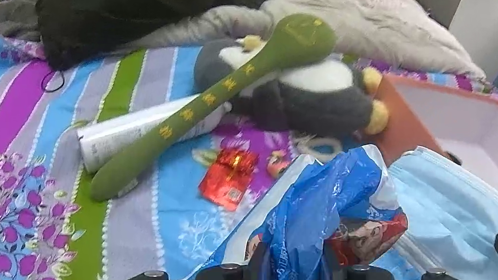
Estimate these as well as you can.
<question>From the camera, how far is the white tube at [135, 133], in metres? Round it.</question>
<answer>about 0.40m</answer>
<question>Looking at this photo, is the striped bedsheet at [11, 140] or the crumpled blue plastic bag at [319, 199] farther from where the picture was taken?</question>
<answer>the striped bedsheet</answer>
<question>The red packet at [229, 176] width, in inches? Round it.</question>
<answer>about 2in</answer>
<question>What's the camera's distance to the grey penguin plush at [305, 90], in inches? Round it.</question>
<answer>about 20in</answer>
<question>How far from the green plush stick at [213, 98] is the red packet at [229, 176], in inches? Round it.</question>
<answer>about 4in</answer>
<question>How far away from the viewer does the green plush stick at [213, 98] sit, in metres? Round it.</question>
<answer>about 0.44m</answer>
